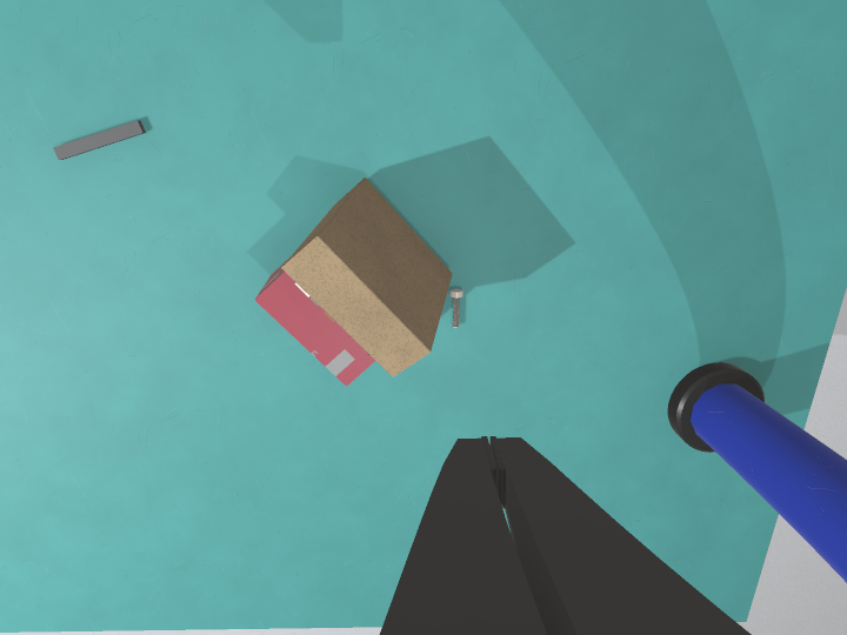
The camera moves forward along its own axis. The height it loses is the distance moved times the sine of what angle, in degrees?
71
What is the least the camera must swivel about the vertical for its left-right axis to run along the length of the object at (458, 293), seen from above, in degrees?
90
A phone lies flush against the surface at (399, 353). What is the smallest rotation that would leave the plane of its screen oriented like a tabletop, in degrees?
20
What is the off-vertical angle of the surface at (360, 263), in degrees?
20
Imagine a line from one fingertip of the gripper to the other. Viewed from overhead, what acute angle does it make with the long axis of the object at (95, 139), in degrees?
16
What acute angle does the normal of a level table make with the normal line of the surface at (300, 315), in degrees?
0
